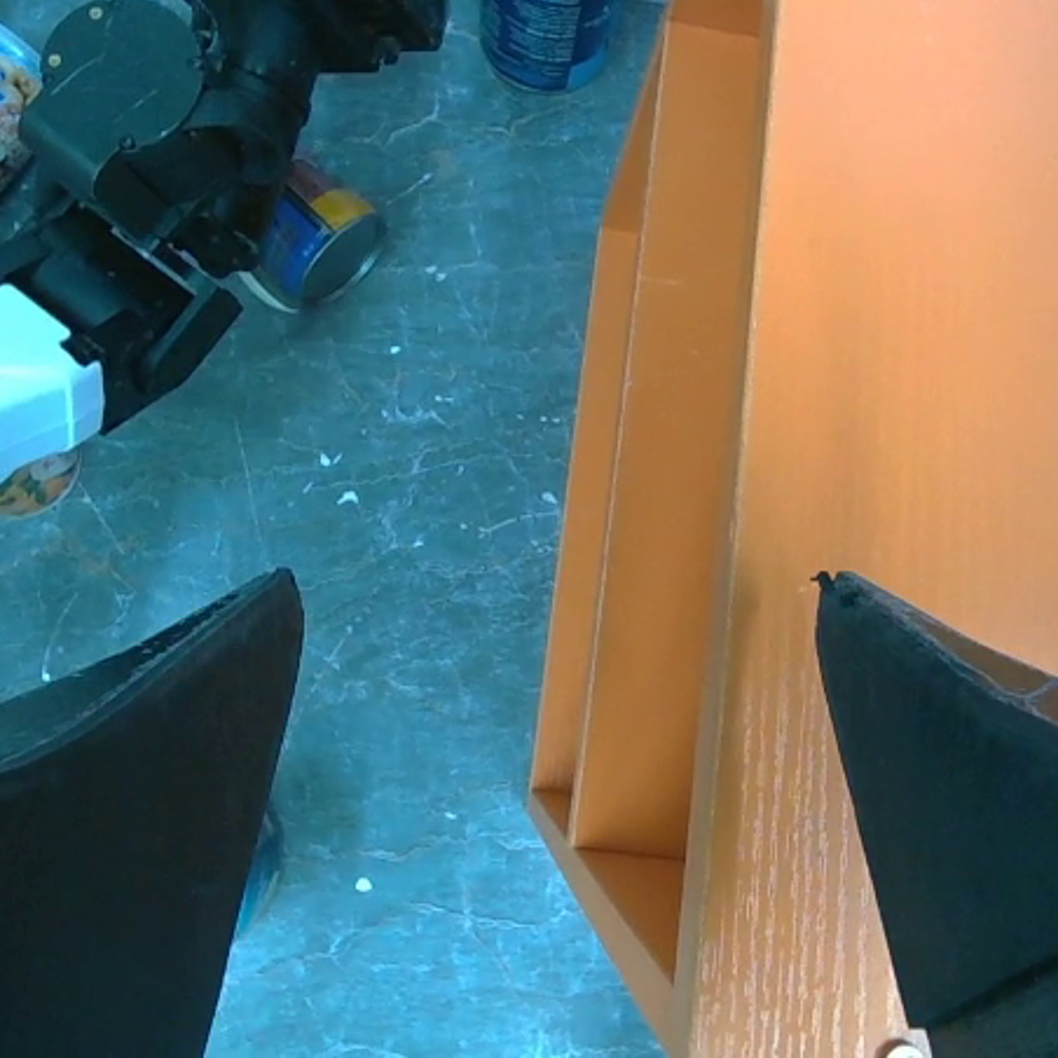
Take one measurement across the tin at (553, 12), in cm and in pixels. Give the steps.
Actual span ≈ 7.5 cm
Edges: (483, 9), (614, 15)
Apparent span = √((614 - 483)² + (15 - 9)²) = 131 px
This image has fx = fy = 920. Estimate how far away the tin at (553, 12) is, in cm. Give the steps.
Distance = focal length · actual span / apparent span = 920 · 7.5 / 131 = 52.7 cm
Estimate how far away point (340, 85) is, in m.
0.554
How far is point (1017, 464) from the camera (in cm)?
17.5
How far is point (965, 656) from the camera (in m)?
0.107
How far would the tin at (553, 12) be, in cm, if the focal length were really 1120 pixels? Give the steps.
Distance = focal length · actual span / apparent span = 1120 · 7.5 / 131 = 64.1 cm
